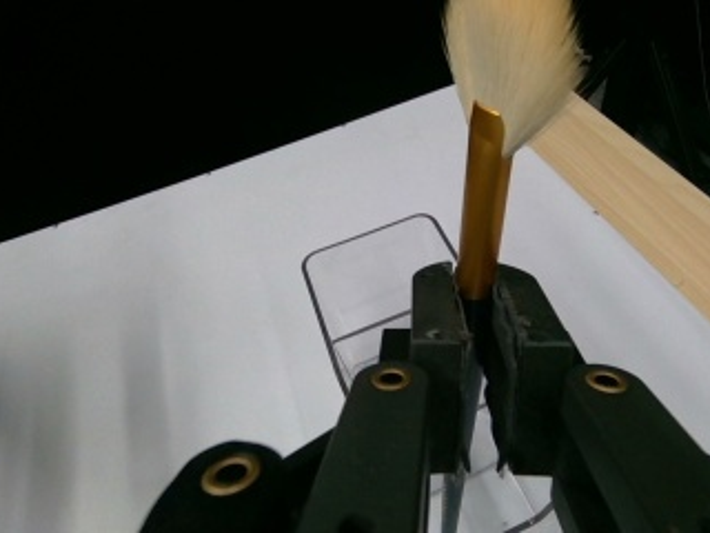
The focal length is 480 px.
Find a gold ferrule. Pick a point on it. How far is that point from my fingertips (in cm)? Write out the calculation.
Where the fingertips would meet: at (459, 295), depth: about 11.2 cm
Gold ferrule: at (489, 165), depth: about 8.4 cm
Ahead = object depth - fingertip depth = 8.4 - 11.2 = -2.8 cm
Right of the fingertips: about 0.3 cm
Down from the fingertips: about -2.4 cm
Total distance = sqrt(ahead^2 + right^2 + down^2) = sqrt((-2.8)^2 + 0.3^2 + (-2.4)^2) = 3.7 cm
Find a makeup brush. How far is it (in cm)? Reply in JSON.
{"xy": [511, 38], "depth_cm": 7.8}
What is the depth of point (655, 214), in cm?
37.1
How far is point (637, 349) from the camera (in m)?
0.277
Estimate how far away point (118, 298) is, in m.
0.340
